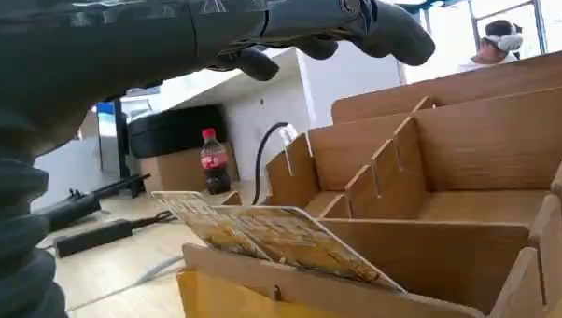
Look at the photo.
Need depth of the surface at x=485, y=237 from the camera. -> around 12.4 centimeters
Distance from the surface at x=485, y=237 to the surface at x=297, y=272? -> around 6.9 centimeters
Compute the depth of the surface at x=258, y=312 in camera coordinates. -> around 17.9 centimeters
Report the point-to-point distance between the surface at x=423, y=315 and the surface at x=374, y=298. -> around 1.7 centimeters
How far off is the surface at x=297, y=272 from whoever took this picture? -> around 15.3 centimeters
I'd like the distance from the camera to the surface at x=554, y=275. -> around 11.5 centimeters
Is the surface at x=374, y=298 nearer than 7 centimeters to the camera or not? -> no
